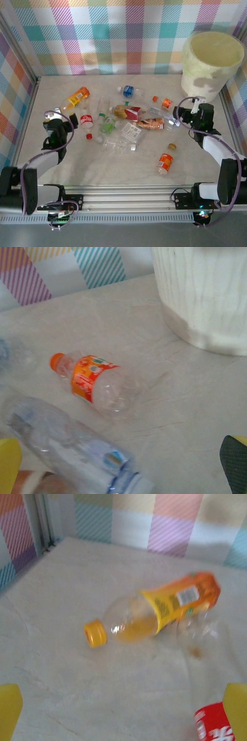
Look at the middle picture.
Question: Say which is nearer to the lens: the orange-capped bottle at pixel column 94, row 381 or point column 9, row 483. Answer in a sentence.
Answer: Weighing the orange-capped bottle at pixel column 94, row 381 against point column 9, row 483 for camera distance, the nearer is point column 9, row 483.

Question: Which is nearest the camera out of point column 246, row 376 and point column 110, row 334? Answer in a sentence.
Answer: For point column 246, row 376 versus point column 110, row 334, closer to the camera is point column 246, row 376.

Question: How far away from the viewer does point column 14, row 298 sit in inches? A rough figure will do. Answer in a sentence.
Answer: The depth of point column 14, row 298 is 18 inches.

Question: Which is further off, point column 178, row 258 or point column 154, row 335? Answer in a sentence.
Answer: Looking at point column 178, row 258 and point column 154, row 335, the one further back is point column 154, row 335.

